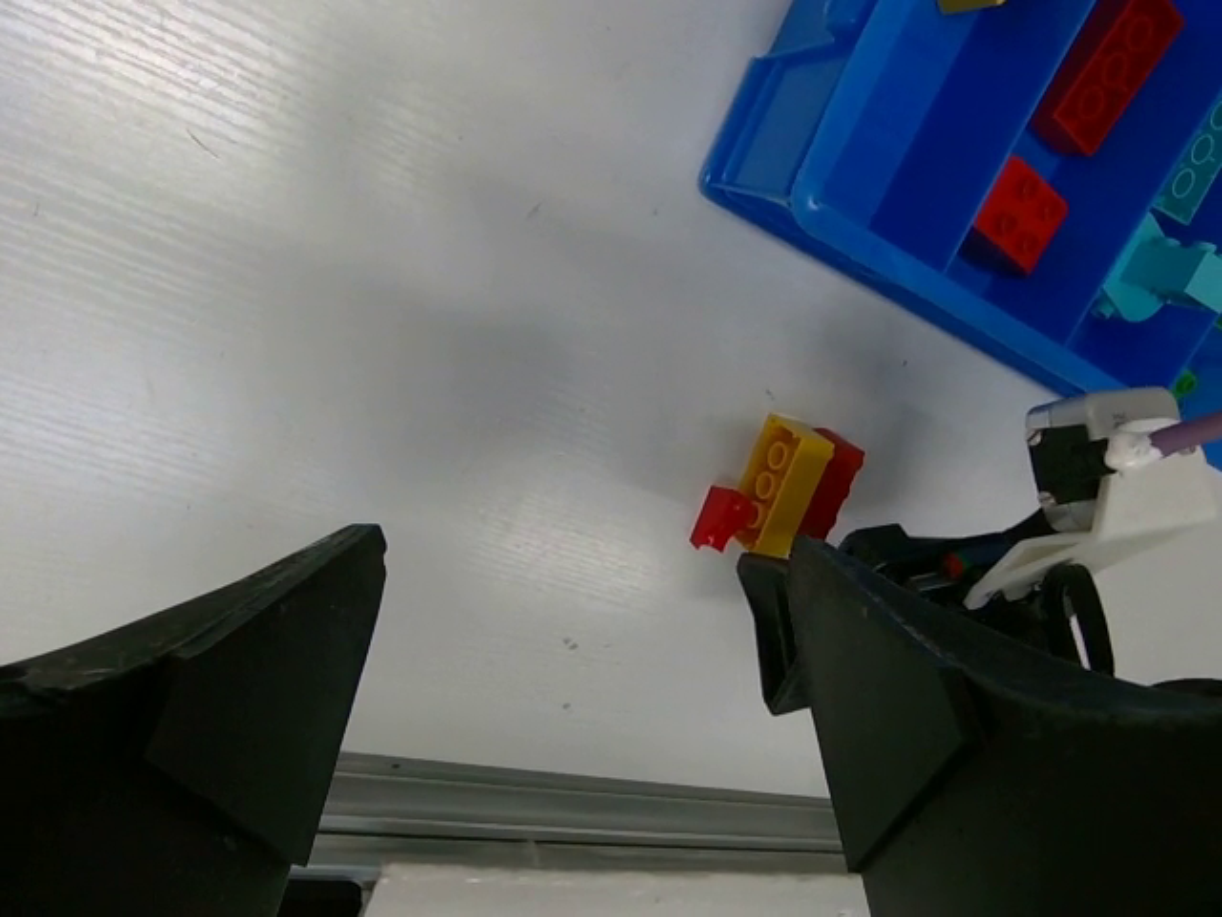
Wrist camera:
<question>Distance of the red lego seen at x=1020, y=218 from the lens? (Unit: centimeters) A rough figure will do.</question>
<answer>32 centimeters</answer>
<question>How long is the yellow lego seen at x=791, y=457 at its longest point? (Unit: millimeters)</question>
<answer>64 millimeters</answer>
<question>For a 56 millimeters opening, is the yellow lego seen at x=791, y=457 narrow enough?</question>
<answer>Yes</answer>
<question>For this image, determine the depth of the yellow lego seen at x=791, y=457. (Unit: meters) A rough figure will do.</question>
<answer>0.35 meters</answer>
